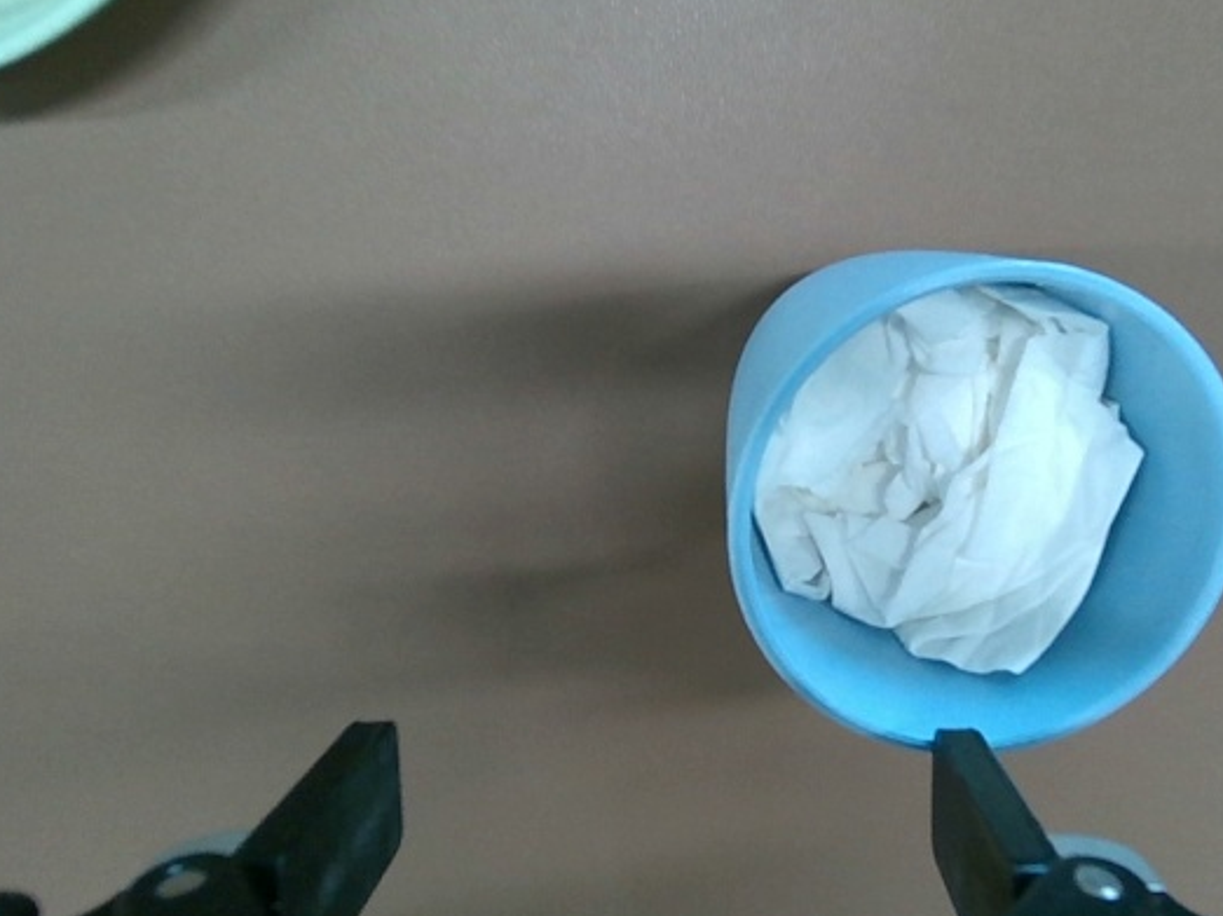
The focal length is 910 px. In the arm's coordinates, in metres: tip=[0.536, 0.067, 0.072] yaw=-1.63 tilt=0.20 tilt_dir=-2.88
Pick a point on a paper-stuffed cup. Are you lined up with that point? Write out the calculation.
Paper-stuffed cup: at (1177, 530)
Going straight down, the gripper lands at: (665, 548)
Error right in the picture ≈ 0.087 m
Error up in the picture ≈ 0.041 m
Picture right, in the arm's axes = (cos(yaw), sin(yaw)) = (cos(-1.63), sin(-1.63)) = (-0.059, -0.998)
Picture up, in the arm's axes = (-sin(yaw), cos(yaw)) = (0.998, -0.059)
Move = error right * picture right + error up * picture up = 0.087 * (-0.059, -0.998) + 0.041 * (0.998, -0.059) = (0.036, -0.089) m
Goal = tip + move = (0.536, 0.067) + (0.036, -0.089) = (0.572, -0.022) m
Distance to move = sqrt(0.036^2 + (-0.089)^2) = 0.096 m
Lined up (within 0.02 m)? 0.096 >= 0.02, so no
